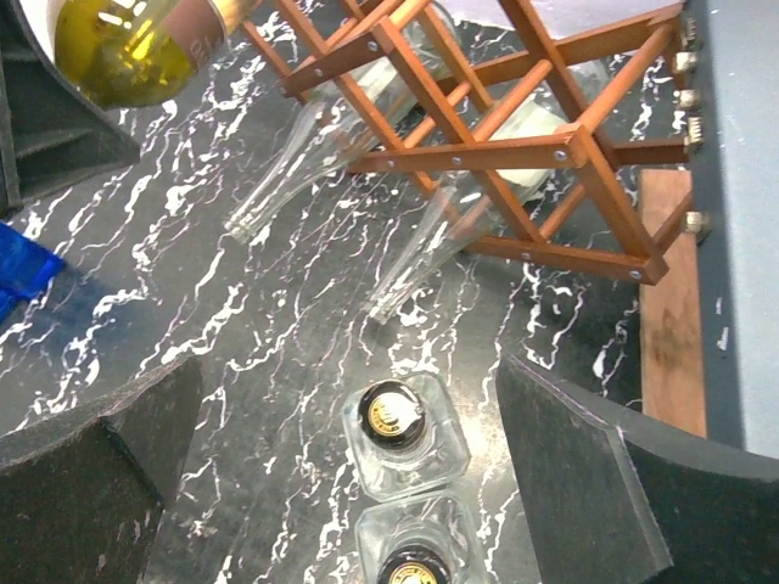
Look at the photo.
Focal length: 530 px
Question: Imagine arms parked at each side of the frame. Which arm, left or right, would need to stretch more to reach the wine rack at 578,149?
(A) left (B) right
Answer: (A)

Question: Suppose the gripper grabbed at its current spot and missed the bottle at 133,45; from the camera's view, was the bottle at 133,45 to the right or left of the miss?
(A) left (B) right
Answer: (A)

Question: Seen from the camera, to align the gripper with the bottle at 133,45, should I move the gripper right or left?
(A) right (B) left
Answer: (B)

